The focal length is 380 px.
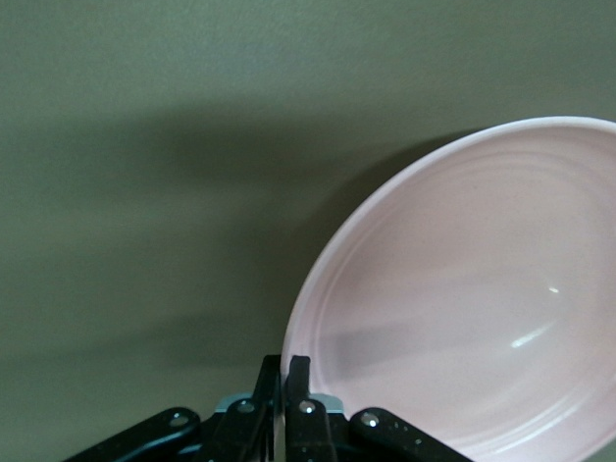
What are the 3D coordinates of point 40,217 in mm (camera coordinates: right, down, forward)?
(-103, -5, 145)

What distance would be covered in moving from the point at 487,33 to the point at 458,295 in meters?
0.108

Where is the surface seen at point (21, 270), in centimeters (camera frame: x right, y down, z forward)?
(-11.5, 1.6, 15.2)

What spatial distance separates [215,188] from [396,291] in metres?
0.090

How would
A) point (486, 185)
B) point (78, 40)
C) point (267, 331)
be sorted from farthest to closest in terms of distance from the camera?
1. point (267, 331)
2. point (486, 185)
3. point (78, 40)

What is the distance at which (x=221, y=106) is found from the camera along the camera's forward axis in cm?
13.8

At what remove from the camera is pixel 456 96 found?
0.145m

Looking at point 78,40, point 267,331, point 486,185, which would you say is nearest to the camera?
point 78,40

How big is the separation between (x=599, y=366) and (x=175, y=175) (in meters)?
0.212

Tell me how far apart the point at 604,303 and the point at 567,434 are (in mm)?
68

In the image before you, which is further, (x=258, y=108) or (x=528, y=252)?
(x=528, y=252)

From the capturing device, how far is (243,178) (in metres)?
0.148

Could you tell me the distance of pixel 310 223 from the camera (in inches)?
6.20

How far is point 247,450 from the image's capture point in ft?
0.301

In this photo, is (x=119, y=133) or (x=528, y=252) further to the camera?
(x=528, y=252)

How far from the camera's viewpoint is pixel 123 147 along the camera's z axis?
0.139 metres

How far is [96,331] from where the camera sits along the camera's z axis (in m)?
0.165

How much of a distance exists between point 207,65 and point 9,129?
7.3 cm

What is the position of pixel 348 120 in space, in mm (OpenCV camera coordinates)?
(15, -42, 144)

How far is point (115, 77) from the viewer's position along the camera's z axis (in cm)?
13.1

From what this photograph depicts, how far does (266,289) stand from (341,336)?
0.042 meters

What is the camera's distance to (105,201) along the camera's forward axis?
5.72 inches

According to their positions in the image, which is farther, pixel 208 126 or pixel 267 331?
pixel 267 331
